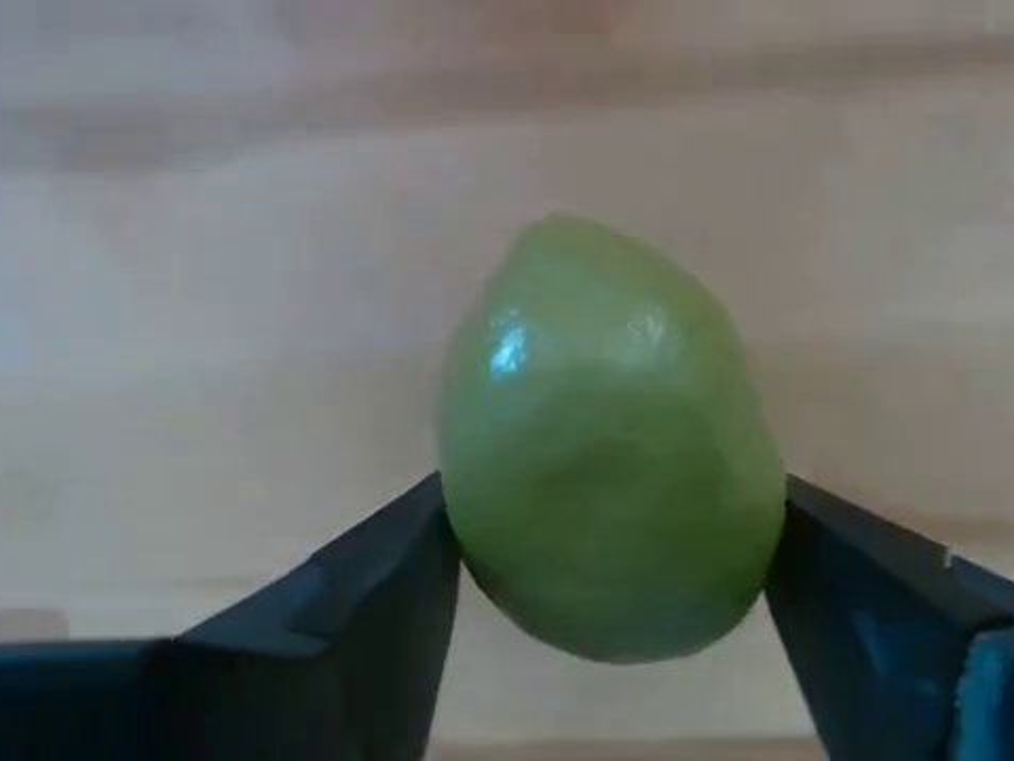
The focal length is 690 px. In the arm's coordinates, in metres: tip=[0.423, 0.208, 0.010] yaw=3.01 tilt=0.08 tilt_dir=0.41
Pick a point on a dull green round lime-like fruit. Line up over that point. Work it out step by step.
Dull green round lime-like fruit: at (615, 483)
Spot straight below the gripper: (623, 498)
Error right in the image: about -0.002 m
Error up in the image: about 0.017 m
Image right, in the arm's axes = (cos(yaw), sin(yaw)) = (cos(3.01), sin(3.01)) = (-0.991, 0.131)
Image up, in the arm's axes = (-sin(yaw), cos(yaw)) = (-0.131, -0.991)
Move = error right * image right + error up * image up = -0.002 * (-0.991, 0.131) + 0.017 * (-0.131, -0.991) = (0.000, -0.017) m
Target = tip + move = (0.423, 0.208) + (0.000, -0.017) = (0.423, 0.191) m
Length of the move = sqrt(0.000^2 + (-0.017)^2) = 0.017 m
Lined up already (within 0.02 m)? 0.017 < 0.02, so yes
